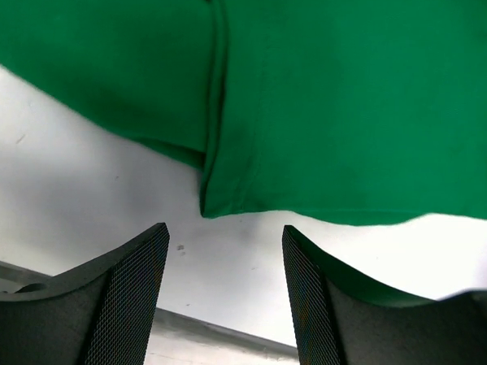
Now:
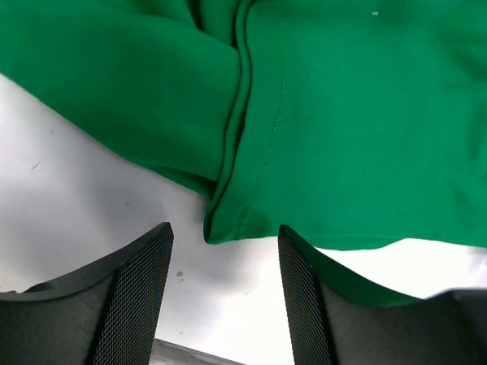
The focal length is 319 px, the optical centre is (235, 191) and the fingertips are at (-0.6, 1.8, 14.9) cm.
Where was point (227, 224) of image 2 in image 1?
[222, 198]
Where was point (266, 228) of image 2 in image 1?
[266, 201]
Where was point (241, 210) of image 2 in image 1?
[235, 183]
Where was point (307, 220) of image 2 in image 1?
[313, 192]
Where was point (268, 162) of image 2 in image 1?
[259, 131]
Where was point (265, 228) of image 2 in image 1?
[265, 202]
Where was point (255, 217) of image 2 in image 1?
[252, 190]
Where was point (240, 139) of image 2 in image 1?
[222, 107]
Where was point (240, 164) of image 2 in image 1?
[226, 135]
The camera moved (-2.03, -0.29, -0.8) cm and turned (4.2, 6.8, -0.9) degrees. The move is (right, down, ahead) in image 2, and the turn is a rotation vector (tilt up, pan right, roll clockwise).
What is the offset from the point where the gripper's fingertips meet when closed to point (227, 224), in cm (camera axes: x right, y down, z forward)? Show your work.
In image 1: (222, 198)
Lens distortion: small
With the camera's turn undone = (222, 198) rotated by (-4.2, -6.8, 0.9) degrees = (183, 221)
Parallax in x = 183 - 227 = -44 px
Pixels from centre = 183 - 235 = -52 px
Depth = (focal length × move right - pixels from centre × move ahead) / parallax = (319 × (-2.03) - (-52) × (-0.8)) / (-44) = (-647.57 - 41.6) / (-44) = -689.17 / (-44) = 15.7 cm
Right of the camera = (x - centre x) × depth / focal length = (227 - 235) × 15.7 / 319 = -0.4 cm
Down from the camera = (y - centre y) × depth / focal length = (224 - 191) × 15.7 / 319 = 1.6 cm
Offset = (right, down, depth) - fingertips = (-0.4, 1.6, 15.7) - (-0.6, 1.8, 14.9) = (0.2, -0.2, 0.8) cm
Between the fingers? maybe
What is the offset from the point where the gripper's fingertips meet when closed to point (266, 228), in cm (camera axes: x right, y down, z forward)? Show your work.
In image 1: (266, 201)
Lens distortion: small
With the camera's turn undone = (266, 201) rotated by (-4.2, -6.8, 0.9) degrees = (228, 225)
Parallax in x = 228 - 266 = -38 px
Pixels from centre = 228 - 235 = -7 px
Depth = (focal length × move right - pixels from centre × move ahead) / parallax = (319 × (-2.03) - (-7) × (-0.8)) / (-38) = (-647.57 - 5.6) / (-38) = -653.17 / (-38) = 17.2 cm
Right of the camera = (x - centre x) × depth / focal length = (266 - 235) × 17.2 / 319 = 1.7 cm
Down from the camera = (y - centre y) × depth / focal length = (228 - 191) × 17.2 / 319 = 2.0 cm
Offset = (right, down, depth) - fingertips = (1.7, 2.0, 17.2) - (-0.6, 1.8, 14.9) = (2.3, 0.2, 2.3) cm
Between the fingers? no
